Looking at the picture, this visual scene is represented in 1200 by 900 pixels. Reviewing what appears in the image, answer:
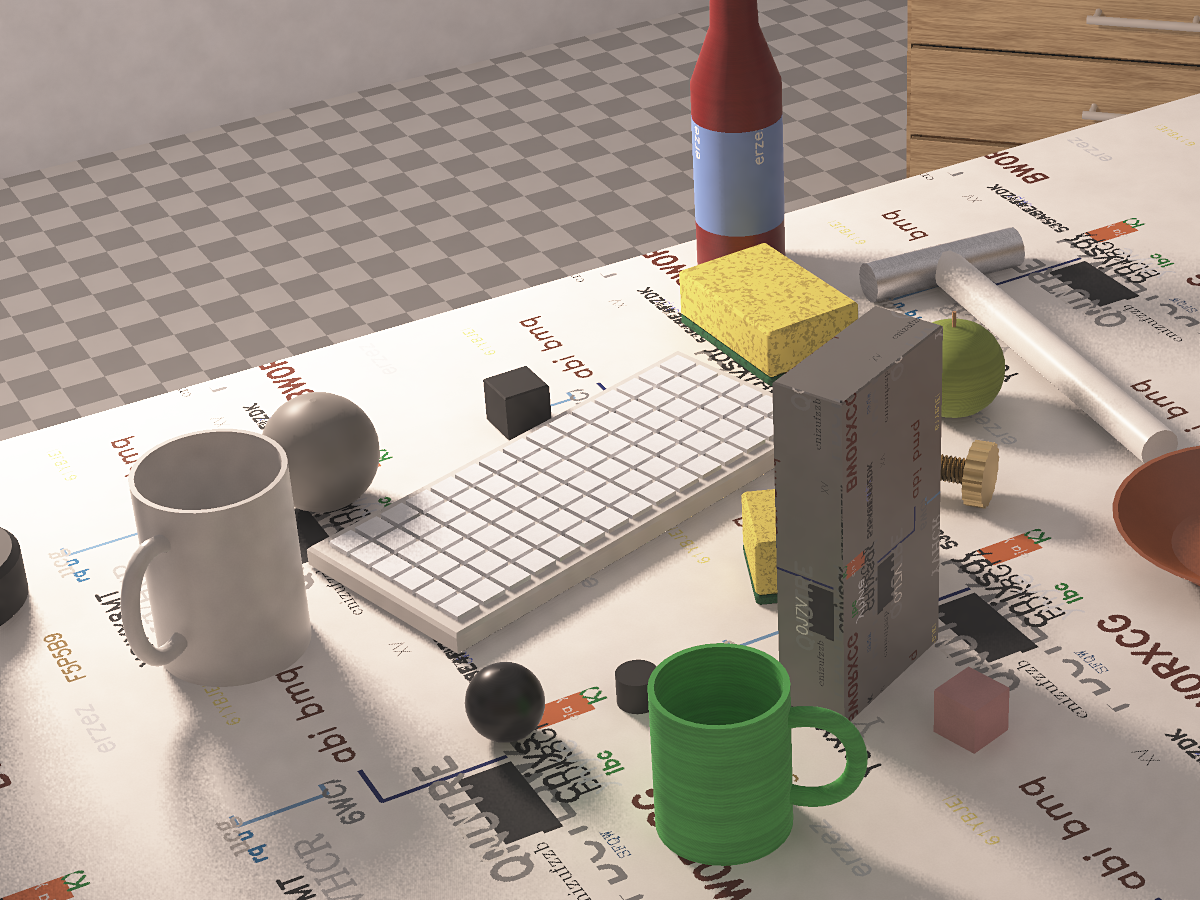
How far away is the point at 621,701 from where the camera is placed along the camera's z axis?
4.409 ft

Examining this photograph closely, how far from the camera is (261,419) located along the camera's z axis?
162.3 cm

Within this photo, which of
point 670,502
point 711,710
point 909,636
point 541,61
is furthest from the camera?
point 541,61

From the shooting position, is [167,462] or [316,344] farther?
[316,344]

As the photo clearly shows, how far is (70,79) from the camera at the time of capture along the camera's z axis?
3.813 metres

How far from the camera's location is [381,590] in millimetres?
1430

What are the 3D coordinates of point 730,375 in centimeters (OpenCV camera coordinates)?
(8.1, -4.6, 160.9)

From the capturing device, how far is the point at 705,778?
1.212 metres

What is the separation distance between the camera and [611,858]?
1.248m

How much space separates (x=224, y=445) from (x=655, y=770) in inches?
12.66

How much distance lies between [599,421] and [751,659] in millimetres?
346

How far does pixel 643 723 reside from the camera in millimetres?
1337

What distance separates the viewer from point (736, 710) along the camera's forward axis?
1.269 m

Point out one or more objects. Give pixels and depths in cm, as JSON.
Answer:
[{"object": "block", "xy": [971, 709], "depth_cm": 128.8}, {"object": "sponge", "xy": [762, 309], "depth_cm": 162.9}]

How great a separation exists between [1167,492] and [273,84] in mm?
2693

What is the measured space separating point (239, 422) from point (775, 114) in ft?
1.312

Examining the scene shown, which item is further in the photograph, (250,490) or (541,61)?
(541,61)

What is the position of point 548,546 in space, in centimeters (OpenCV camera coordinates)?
(-2.9, 5.4, 145.2)
